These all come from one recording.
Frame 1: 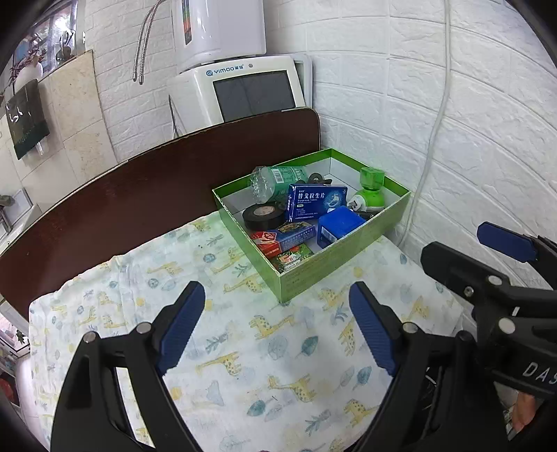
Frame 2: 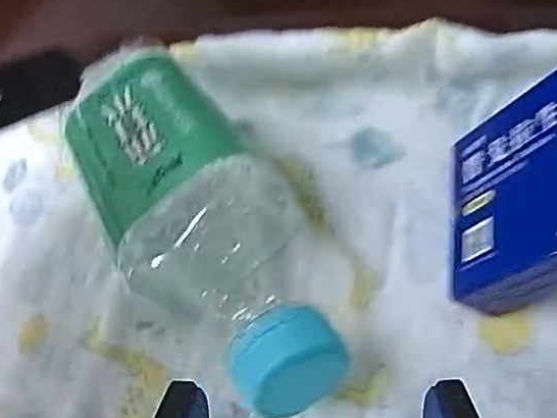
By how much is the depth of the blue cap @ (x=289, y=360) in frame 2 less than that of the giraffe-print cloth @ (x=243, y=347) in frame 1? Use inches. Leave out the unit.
2.9
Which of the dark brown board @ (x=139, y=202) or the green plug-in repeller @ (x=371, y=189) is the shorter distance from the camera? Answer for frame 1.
dark brown board
